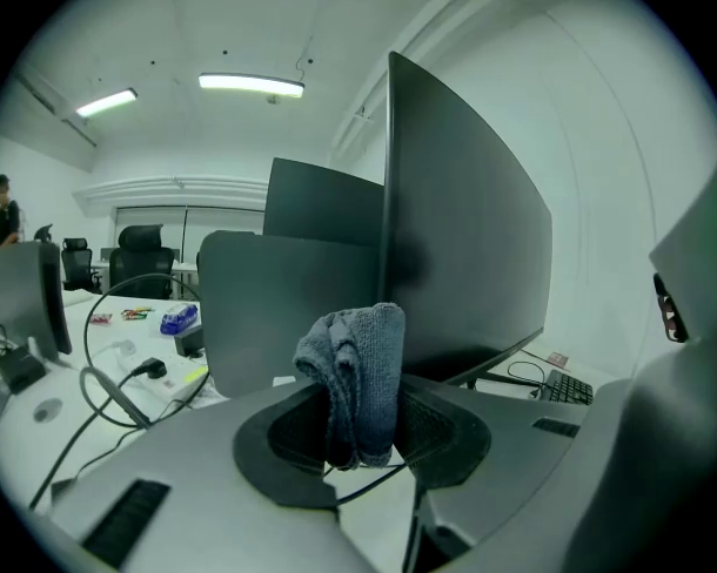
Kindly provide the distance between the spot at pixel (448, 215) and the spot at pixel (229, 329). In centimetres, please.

Around 27.6 cm.

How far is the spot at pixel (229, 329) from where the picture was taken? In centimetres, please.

Around 19.5 cm.

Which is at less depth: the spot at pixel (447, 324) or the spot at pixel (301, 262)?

The spot at pixel (447, 324).

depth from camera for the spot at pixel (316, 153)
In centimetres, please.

Around 260.9 cm.

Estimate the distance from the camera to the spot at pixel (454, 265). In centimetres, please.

Around 14.9 cm.

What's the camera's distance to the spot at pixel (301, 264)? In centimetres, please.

Around 21.6 cm.

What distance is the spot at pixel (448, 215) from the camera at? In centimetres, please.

Around 14.0 cm.

